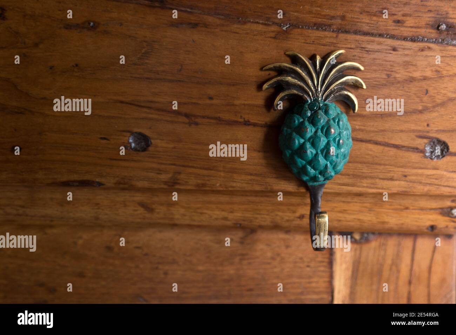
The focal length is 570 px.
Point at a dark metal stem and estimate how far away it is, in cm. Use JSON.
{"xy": [314, 207], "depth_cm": 40.7}
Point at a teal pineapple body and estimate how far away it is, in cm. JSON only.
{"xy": [316, 141], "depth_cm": 38.2}
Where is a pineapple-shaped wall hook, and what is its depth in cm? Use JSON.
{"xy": [316, 125], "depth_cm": 38.4}
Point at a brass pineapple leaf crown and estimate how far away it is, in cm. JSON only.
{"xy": [315, 78], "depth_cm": 39.8}
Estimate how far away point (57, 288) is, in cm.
44.4
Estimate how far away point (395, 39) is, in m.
0.405
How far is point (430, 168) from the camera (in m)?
0.419
